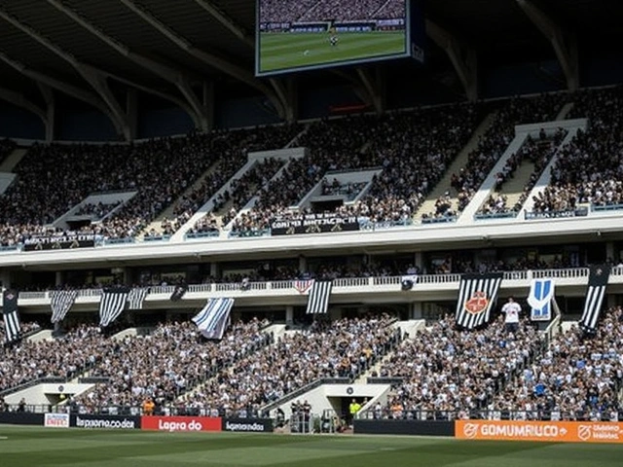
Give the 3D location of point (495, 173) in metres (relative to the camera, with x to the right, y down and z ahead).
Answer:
(10.52, -3.41, 65.62)

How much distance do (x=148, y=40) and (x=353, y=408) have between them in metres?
36.0

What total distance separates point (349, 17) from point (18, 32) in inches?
987

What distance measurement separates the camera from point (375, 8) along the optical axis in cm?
6731

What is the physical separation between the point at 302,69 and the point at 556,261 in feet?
64.0

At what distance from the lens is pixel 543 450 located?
125ft

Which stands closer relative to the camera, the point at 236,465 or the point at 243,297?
the point at 236,465

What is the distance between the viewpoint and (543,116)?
230 ft

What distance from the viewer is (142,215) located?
76.3 m

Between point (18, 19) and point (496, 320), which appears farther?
point (18, 19)

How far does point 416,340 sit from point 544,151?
15.3 m

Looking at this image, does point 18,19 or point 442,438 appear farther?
point 18,19

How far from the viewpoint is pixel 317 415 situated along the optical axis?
177 feet

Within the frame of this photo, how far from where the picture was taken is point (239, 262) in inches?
2813

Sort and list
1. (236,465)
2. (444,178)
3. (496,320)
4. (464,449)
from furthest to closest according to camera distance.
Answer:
1. (444,178)
2. (496,320)
3. (464,449)
4. (236,465)

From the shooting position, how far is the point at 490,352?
175ft

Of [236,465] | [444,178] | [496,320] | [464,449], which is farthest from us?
[444,178]

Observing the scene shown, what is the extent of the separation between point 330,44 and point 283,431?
26.4m

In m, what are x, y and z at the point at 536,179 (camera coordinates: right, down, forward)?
(12.32, -2.95, 62.94)

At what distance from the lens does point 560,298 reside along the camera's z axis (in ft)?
195

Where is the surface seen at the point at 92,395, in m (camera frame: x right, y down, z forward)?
(-11.63, 8.62, 61.25)

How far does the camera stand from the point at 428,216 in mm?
62875

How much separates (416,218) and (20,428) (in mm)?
24024
